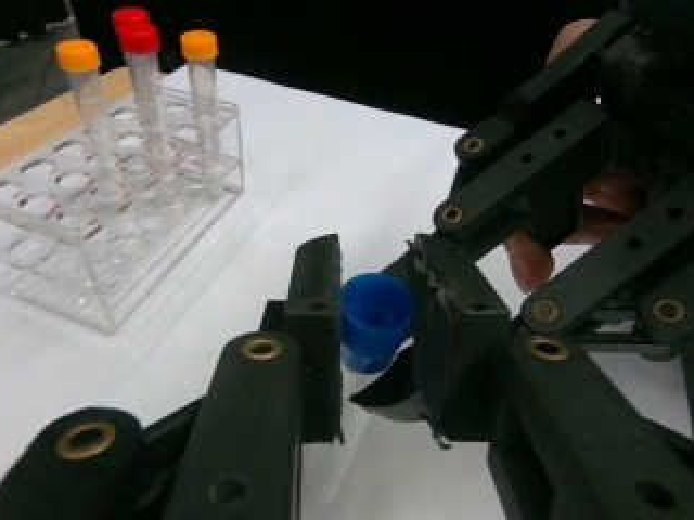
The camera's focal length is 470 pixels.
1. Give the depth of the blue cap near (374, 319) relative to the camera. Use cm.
approx. 10.8 centimeters
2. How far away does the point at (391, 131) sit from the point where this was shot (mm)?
approx. 456 millimeters
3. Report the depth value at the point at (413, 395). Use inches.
approx. 4.4 inches
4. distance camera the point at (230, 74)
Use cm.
approx. 52.5 centimeters
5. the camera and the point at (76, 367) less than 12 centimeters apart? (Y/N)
N
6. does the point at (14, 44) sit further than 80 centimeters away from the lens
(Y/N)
Y
